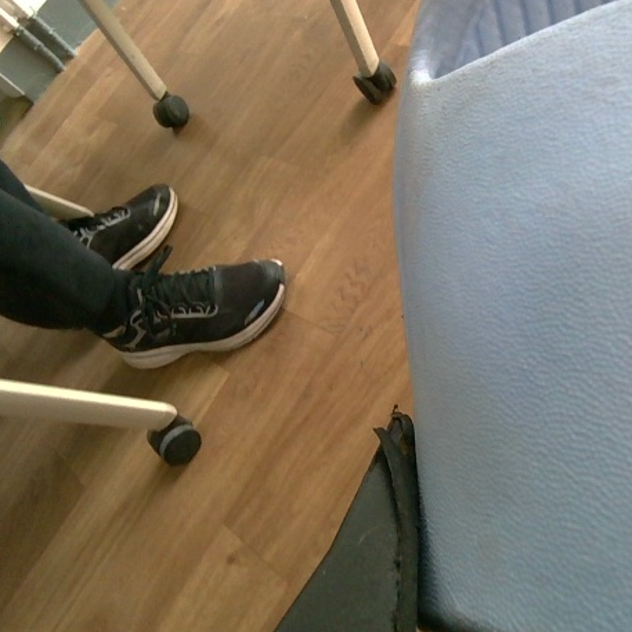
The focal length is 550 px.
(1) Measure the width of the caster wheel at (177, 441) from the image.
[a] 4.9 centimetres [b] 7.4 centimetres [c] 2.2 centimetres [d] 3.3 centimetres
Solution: a
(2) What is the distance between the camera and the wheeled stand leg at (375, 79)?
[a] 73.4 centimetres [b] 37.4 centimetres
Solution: a
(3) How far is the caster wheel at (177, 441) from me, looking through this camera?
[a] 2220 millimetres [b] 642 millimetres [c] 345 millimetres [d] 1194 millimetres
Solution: b
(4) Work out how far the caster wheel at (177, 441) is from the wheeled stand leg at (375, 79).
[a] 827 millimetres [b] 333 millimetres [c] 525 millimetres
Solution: c
